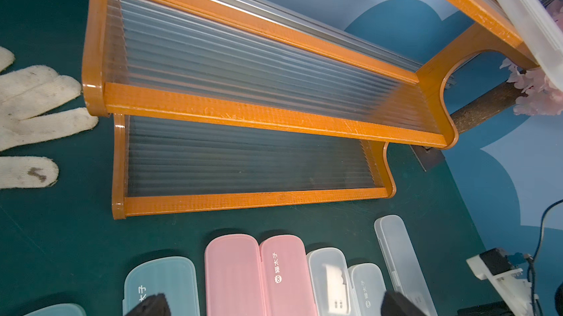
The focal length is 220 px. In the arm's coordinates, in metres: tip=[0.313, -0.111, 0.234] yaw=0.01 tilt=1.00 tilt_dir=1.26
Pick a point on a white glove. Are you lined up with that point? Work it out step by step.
White glove: pixel (17, 97)
Spot straight below the gripper: (197, 289)
Error right in the image ~ -0.229 m
Error up in the image ~ 0.188 m
Image right, in the arm's axes = (cos(yaw), sin(yaw)) = (cos(0.01), sin(0.01)) = (1.000, 0.010)
Image up, in the arm's axes = (-sin(yaw), cos(yaw)) = (-0.010, 1.000)
Move = error right * image right + error up * image up = -0.229 * (1.000, 0.010) + 0.188 * (-0.010, 1.000) = (-0.231, 0.186) m
Goal = tip + move = (0.313, -0.111) + (-0.231, 0.186) = (0.082, 0.075) m
Distance to move = sqrt((-0.231)**2 + 0.186**2) = 0.297 m
Lined up (within 0.02 m)? 0.297 >= 0.02, so no
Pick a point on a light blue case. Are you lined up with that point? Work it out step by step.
Light blue case: pixel (165, 276)
Spot straight below the gripper: (197, 289)
Error right in the image ~ -0.038 m
Error up in the image ~ 0.013 m
Image right, in the arm's axes = (cos(yaw), sin(yaw)) = (cos(0.01), sin(0.01)) = (1.000, 0.010)
Image up, in the arm's axes = (-sin(yaw), cos(yaw)) = (-0.010, 1.000)
Move = error right * image right + error up * image up = -0.038 * (1.000, 0.010) + 0.013 * (-0.010, 1.000) = (-0.038, 0.013) m
Goal = tip + move = (0.313, -0.111) + (-0.038, 0.013) = (0.275, -0.098) m
Distance to move = sqrt((-0.038)**2 + 0.013**2) = 0.040 m
Lined up (within 0.02 m)? 0.040 >= 0.02, so no
